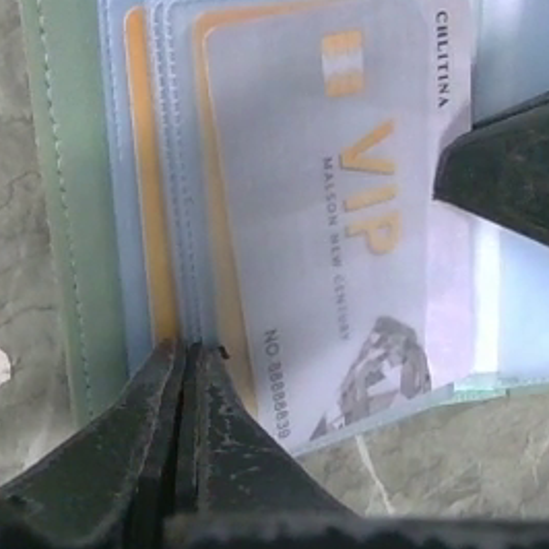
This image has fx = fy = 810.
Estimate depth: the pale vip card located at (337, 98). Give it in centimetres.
Depth: 15.1 cm.
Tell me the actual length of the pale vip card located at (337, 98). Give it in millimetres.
Roughly 85 mm at its longest.
